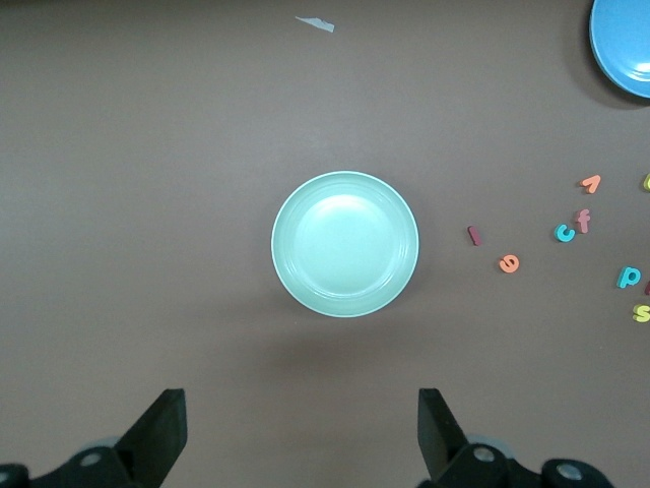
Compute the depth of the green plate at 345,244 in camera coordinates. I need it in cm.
About 54.8 cm.

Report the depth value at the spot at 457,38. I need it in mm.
About 525 mm from the camera.

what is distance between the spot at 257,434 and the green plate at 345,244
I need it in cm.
It's about 31.1 cm.

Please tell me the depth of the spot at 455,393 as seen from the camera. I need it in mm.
576 mm, roughly.

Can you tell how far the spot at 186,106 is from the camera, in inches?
It's about 20.9 in away.

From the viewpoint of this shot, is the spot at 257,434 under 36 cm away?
No

